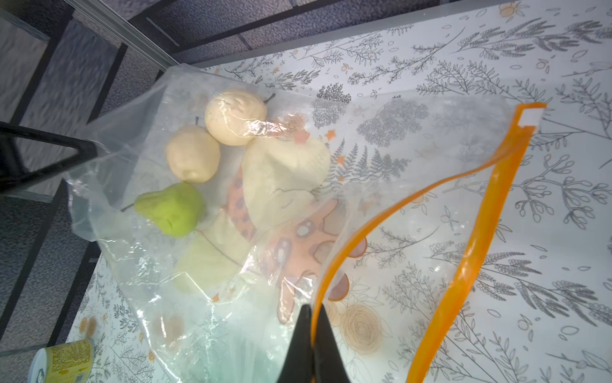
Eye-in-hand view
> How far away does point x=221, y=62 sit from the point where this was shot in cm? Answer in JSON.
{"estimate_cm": 46.4}
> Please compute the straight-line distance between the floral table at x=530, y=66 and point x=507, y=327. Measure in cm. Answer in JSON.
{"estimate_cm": 21.2}
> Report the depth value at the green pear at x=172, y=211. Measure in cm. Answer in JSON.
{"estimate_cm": 27.2}
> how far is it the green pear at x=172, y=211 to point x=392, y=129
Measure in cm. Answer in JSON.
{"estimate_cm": 28.4}
